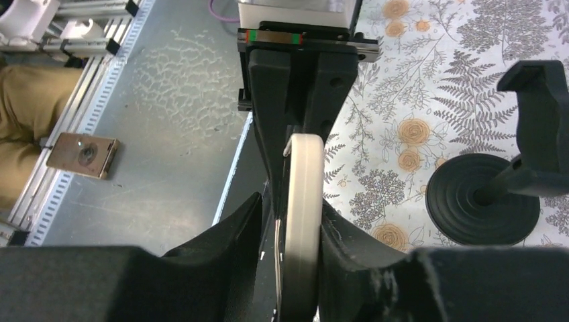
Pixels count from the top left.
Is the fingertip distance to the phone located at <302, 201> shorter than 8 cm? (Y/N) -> Y.
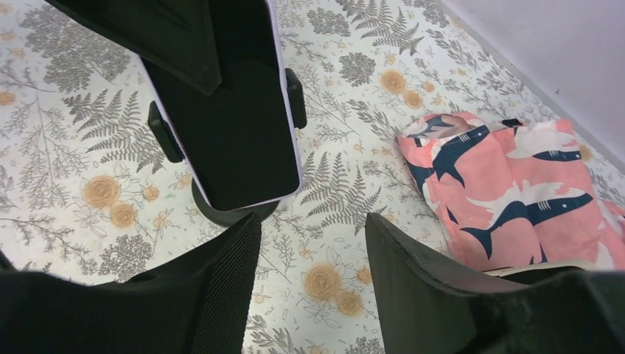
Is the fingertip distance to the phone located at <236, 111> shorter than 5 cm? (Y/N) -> N.
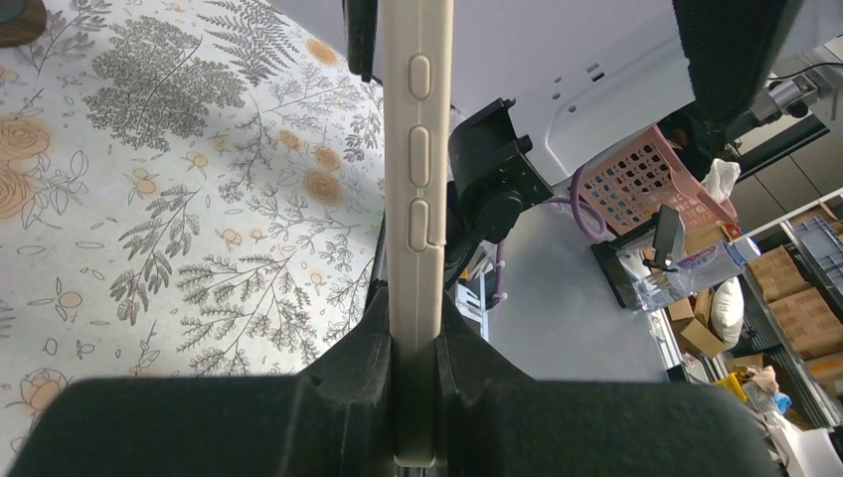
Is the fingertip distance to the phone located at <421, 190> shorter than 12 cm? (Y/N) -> Y.
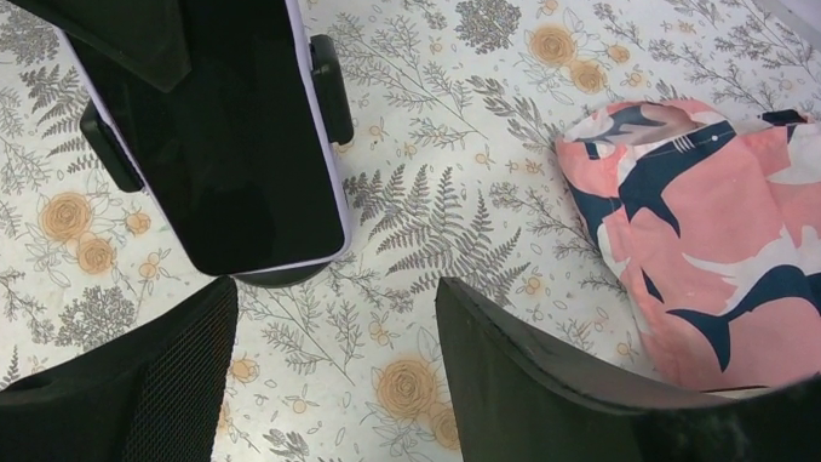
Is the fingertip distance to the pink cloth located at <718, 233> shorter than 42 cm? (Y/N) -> Y.
